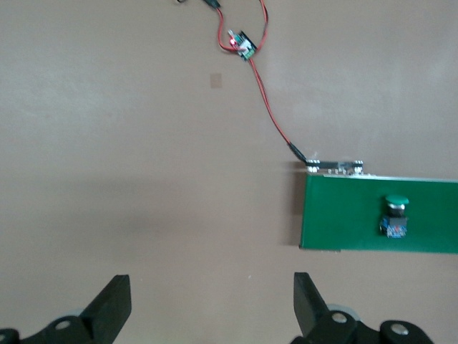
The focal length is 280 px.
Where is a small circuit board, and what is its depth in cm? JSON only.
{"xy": [240, 42], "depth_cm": 55.4}
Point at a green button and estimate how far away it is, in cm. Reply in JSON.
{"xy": [396, 200], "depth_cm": 52.9}
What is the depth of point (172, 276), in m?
0.633
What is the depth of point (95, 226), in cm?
61.6
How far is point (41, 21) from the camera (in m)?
0.556
